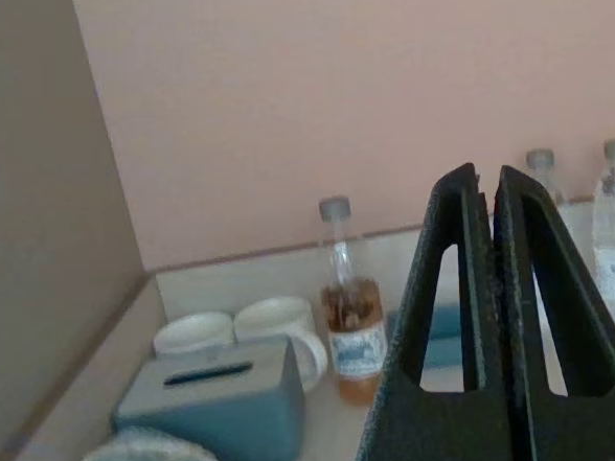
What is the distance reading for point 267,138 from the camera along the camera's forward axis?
0.80 meters

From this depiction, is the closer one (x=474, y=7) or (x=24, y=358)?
(x=24, y=358)

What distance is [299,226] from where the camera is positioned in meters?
0.84

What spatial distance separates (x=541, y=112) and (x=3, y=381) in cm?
60.8

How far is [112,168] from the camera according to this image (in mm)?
797

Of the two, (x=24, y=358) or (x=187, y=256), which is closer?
(x=24, y=358)

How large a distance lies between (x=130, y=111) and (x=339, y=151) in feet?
0.77

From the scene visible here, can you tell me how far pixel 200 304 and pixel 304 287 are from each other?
0.12 meters

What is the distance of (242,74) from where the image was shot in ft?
2.54

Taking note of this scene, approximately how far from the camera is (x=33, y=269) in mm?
611

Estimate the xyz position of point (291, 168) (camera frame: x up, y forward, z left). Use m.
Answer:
(0.073, 0.813, 0.016)

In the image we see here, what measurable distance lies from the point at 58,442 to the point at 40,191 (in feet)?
0.69

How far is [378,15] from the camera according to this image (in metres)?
0.75

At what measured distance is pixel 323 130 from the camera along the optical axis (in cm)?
79.6

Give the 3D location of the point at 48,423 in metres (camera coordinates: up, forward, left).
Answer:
(-0.148, 0.567, 0.195)

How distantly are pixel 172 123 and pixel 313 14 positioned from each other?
199 mm

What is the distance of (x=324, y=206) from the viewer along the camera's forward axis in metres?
0.70

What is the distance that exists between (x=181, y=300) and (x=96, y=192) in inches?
6.82

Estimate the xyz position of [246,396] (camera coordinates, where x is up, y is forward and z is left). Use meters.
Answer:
(-0.153, 0.652, 0.054)

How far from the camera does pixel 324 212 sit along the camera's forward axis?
2.304 ft

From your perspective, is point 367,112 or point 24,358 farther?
point 367,112
